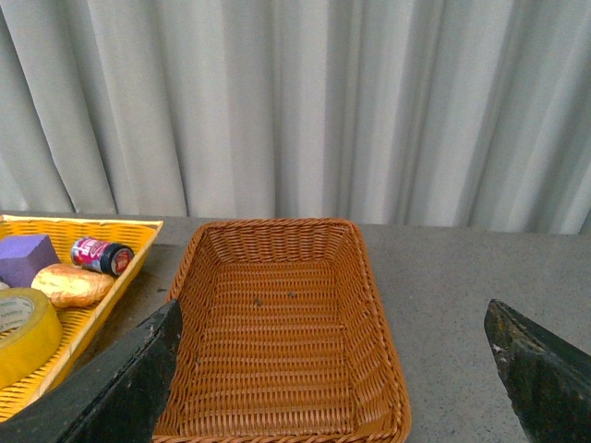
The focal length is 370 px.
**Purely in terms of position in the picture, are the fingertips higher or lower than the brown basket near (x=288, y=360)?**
The fingertips are higher in the picture.

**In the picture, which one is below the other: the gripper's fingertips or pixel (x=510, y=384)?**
In the picture, pixel (x=510, y=384) is below the gripper's fingertips.

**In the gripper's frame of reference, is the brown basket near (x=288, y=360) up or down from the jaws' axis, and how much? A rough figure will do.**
It's 26 centimetres down in the gripper's frame.

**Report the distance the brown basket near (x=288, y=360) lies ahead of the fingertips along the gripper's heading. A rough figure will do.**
The brown basket near (x=288, y=360): 20 centimetres.

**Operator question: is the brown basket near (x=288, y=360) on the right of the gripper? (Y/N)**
N.

